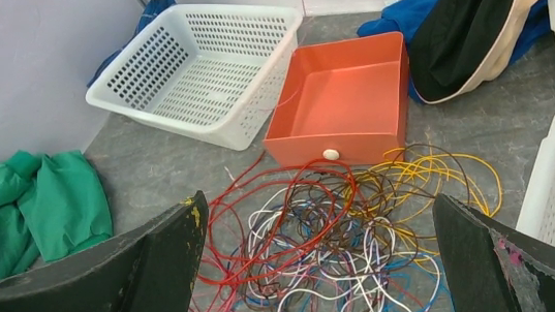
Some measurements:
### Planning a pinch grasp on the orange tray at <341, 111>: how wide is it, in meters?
I'd estimate 0.19 meters.

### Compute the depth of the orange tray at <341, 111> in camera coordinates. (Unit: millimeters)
Approximately 626 millimeters.

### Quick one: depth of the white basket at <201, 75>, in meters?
Roughly 0.80 meters from the viewpoint.

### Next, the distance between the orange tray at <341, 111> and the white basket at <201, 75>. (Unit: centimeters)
About 34 centimeters apart.

